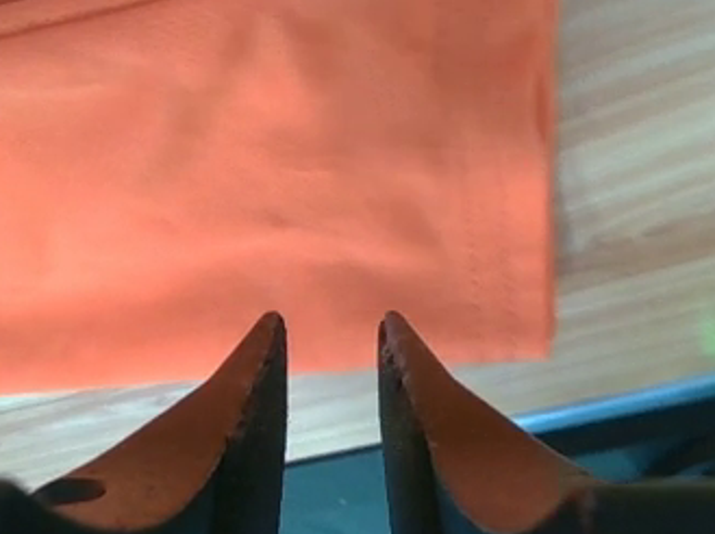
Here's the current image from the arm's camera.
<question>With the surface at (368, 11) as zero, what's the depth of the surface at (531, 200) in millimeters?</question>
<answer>34 mm</answer>
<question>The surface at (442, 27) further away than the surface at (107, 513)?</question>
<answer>Yes</answer>
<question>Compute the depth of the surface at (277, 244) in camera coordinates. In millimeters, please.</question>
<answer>188 mm</answer>
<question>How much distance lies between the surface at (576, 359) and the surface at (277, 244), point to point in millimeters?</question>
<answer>97 mm</answer>
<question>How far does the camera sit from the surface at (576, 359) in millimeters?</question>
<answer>236 mm</answer>
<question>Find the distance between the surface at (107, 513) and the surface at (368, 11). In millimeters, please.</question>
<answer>98 mm</answer>
